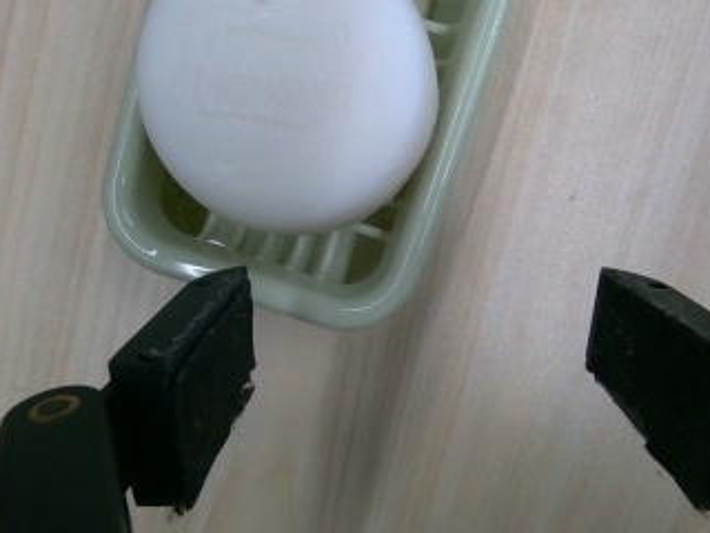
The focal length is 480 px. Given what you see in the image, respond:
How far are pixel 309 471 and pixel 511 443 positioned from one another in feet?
0.225

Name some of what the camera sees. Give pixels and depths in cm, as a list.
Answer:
- white oval soap bar (287, 105): 10.0 cm
- pale green ribbed soap dish (382, 292): 12.3 cm

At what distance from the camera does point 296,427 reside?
16.3 centimetres

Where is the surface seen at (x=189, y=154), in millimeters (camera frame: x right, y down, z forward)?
(-35, -24, 103)

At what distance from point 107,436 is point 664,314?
3.23 inches

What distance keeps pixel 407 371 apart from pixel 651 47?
0.126 metres

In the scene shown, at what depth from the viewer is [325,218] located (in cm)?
10.5

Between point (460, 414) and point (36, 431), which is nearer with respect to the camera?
point (36, 431)

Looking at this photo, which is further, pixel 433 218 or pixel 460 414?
pixel 460 414

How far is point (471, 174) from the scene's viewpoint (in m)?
0.149

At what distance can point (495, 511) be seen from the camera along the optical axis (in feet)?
0.528

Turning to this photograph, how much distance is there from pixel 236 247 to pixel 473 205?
0.240 ft

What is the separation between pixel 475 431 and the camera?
0.158 metres

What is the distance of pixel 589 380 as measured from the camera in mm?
154

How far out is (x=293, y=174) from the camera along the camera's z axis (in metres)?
0.101

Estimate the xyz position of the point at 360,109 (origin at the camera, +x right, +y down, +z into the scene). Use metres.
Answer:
(0.001, -0.032, 0.099)

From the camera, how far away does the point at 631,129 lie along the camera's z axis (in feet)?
0.474

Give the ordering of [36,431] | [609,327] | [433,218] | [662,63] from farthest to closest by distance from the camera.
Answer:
1. [662,63]
2. [433,218]
3. [609,327]
4. [36,431]
